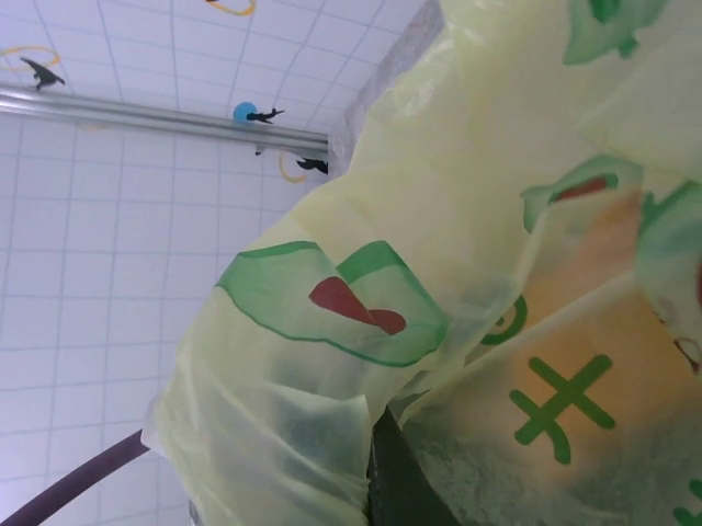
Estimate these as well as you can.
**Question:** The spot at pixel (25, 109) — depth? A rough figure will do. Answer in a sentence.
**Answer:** The spot at pixel (25, 109) is at a depth of 0.69 meters.

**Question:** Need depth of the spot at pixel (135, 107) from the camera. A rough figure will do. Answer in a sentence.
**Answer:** The camera sees the spot at pixel (135, 107) at a depth of 0.76 meters.

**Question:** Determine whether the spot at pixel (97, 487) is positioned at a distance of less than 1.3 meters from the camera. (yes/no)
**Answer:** yes

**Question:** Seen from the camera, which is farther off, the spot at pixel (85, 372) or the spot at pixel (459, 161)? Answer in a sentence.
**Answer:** Comparing the spot at pixel (459, 161) and the spot at pixel (85, 372), the more distant object is the spot at pixel (85, 372).

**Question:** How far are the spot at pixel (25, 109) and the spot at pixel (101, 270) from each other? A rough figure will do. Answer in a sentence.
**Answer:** The distance from the spot at pixel (25, 109) to the spot at pixel (101, 270) is 0.29 meters.

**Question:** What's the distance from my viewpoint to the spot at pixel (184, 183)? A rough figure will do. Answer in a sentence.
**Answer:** The depth of the spot at pixel (184, 183) is 0.80 meters.

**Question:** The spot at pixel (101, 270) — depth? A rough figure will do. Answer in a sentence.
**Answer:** The distance between the lens and the spot at pixel (101, 270) is 0.72 meters.

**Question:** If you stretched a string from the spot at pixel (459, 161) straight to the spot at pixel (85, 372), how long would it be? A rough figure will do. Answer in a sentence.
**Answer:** The 3D distance between the spot at pixel (459, 161) and the spot at pixel (85, 372) comes to 0.73 meters.

